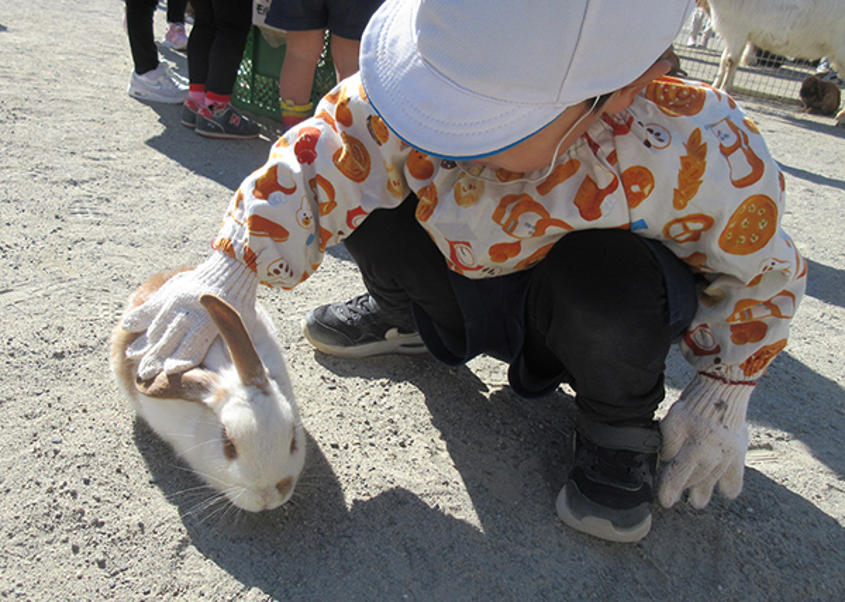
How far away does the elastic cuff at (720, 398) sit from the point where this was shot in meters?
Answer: 0.921 meters
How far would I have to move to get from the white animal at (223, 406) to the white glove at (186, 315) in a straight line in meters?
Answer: 0.101 meters
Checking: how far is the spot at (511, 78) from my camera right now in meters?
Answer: 0.690 meters
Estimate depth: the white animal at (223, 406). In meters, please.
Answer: 0.874 meters
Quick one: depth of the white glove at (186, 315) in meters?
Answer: 0.895 meters
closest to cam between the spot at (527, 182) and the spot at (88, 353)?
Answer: the spot at (527, 182)
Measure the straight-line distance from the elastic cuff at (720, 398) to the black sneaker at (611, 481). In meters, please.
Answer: 0.141 meters
